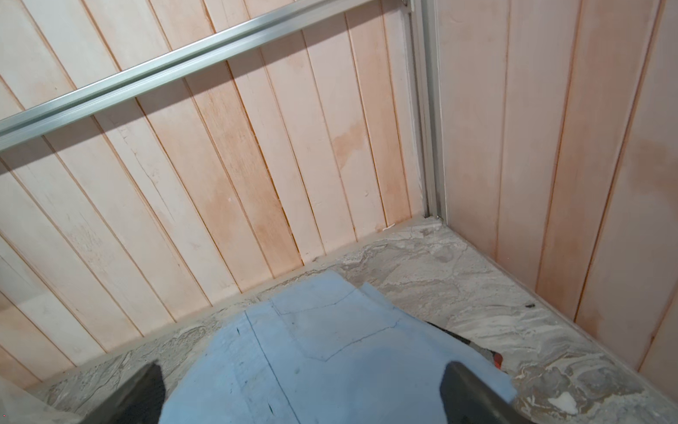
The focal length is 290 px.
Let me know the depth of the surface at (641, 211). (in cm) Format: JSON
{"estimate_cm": 30.4}
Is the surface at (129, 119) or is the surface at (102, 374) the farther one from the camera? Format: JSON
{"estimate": "surface at (102, 374)"}
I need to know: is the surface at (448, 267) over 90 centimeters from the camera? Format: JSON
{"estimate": false}
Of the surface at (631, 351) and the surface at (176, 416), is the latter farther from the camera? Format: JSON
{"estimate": false}
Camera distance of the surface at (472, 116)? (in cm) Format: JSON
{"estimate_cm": 44.1}
